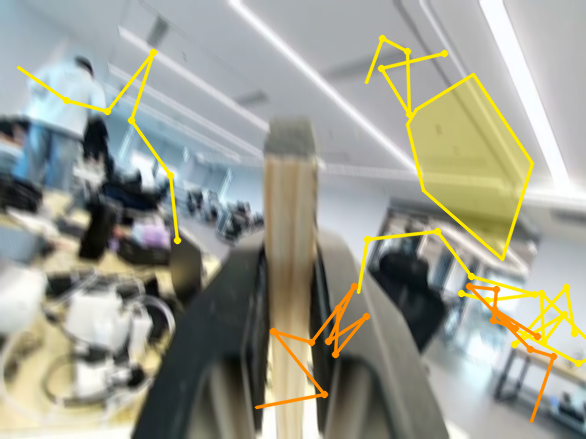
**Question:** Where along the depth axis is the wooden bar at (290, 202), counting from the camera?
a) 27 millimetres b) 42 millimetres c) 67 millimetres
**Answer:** c

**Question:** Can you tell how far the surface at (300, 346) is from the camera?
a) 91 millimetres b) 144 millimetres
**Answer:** a

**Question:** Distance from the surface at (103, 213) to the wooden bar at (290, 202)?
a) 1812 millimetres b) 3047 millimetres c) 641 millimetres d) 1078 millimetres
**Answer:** d

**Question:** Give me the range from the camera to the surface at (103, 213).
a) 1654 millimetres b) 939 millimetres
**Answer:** b

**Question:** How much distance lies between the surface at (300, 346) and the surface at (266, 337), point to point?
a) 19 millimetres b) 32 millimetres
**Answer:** a

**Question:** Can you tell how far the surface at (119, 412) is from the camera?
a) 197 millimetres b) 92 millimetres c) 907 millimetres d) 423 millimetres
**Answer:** d

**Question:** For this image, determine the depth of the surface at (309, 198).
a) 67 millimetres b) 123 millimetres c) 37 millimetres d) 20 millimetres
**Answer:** a

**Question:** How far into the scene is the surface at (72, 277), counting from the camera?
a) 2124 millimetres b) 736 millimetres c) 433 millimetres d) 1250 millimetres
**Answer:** b

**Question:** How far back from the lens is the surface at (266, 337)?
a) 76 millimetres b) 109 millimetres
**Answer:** a

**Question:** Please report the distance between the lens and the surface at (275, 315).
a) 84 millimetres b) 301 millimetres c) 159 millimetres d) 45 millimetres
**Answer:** a

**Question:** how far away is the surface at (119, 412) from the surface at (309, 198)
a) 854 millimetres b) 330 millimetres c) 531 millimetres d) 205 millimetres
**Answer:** c

